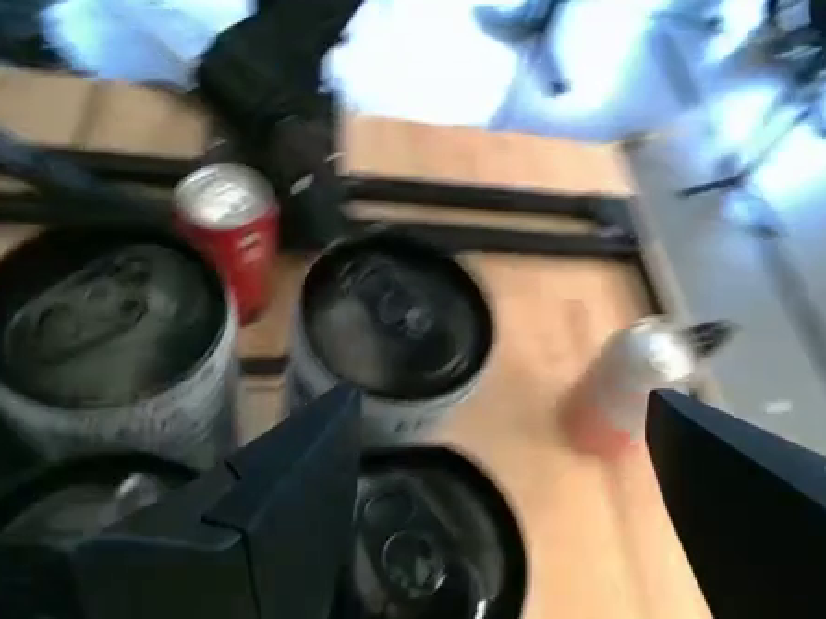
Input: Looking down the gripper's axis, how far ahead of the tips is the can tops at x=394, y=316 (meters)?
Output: 0.05 meters from the fingertips.
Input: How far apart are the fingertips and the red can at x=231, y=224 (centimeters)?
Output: It's 32 centimeters.
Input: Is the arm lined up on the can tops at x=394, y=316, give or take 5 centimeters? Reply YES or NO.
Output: YES.
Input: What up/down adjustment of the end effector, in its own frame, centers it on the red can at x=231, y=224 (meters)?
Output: The gripper should go 0.03 meters down.
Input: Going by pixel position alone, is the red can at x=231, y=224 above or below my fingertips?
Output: In the picture, the red can at x=231, y=224 is above the fingertips.
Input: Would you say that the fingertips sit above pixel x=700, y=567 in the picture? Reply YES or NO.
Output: YES.
